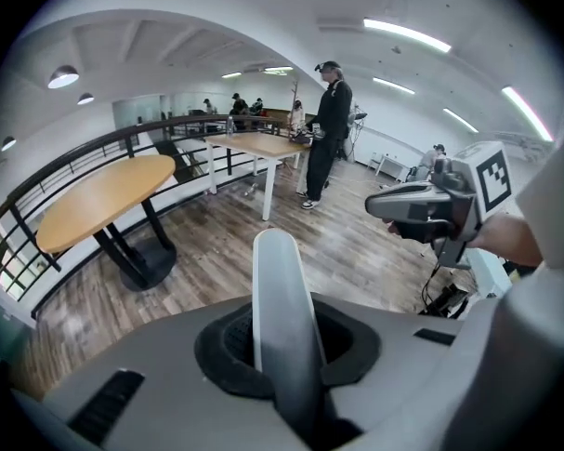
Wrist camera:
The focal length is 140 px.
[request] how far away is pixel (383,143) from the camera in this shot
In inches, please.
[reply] 169.0 inches
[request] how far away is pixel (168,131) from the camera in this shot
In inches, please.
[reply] 187.2 inches
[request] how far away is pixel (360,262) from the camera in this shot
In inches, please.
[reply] 52.0 inches
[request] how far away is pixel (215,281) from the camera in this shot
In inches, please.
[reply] 38.2 inches
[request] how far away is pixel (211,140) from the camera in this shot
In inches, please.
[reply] 52.9 inches
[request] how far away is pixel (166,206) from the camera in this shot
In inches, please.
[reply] 54.4 inches
